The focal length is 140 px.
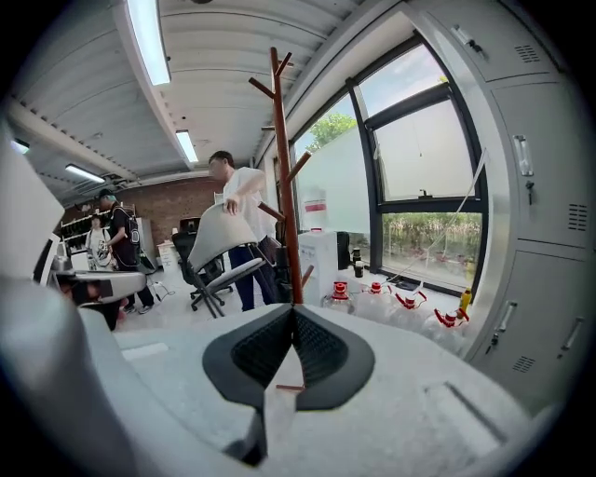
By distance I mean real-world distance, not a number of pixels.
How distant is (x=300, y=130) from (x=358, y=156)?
1438mm

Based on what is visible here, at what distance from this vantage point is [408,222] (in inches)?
41.67

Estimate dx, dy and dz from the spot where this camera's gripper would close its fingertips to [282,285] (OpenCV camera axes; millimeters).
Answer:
(-26, 73, 247)

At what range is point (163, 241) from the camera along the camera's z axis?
10.534 ft

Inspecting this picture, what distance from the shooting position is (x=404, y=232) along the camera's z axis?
1.105 m

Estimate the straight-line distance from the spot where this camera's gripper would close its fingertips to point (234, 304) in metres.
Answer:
1.947

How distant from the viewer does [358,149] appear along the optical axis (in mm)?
1331

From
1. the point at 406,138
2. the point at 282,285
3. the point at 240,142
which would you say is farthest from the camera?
the point at 240,142

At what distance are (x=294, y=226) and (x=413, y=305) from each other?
0.874 m

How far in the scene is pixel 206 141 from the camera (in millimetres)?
2364

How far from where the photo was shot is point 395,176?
1047 millimetres

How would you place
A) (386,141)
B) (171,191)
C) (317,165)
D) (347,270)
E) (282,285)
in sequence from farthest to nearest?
1. (171,191)
2. (317,165)
3. (347,270)
4. (386,141)
5. (282,285)

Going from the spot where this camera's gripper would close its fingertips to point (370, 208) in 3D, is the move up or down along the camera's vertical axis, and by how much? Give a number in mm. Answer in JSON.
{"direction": "up", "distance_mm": 336}

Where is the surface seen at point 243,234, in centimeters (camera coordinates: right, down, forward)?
(-31.9, -1.6, 84.1)

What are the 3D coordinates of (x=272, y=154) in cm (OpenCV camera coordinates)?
(-55.1, -199.7, 309.6)

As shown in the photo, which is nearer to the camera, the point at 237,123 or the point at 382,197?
the point at 382,197

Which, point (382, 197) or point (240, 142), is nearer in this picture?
point (382, 197)

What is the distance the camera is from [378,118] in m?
0.965

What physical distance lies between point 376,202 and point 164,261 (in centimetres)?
471.0

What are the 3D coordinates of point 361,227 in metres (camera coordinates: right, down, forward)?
(0.761, -0.105, 1.524)

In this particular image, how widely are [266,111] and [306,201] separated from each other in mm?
1990

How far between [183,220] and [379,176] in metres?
2.100

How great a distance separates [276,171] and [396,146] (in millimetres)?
2945

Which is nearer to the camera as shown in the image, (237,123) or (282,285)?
(282,285)

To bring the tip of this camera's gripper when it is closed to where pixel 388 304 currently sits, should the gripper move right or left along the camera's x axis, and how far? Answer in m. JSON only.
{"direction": "right", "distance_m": 0.645}

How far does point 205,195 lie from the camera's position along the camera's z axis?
3634mm

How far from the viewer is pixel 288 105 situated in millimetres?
1622
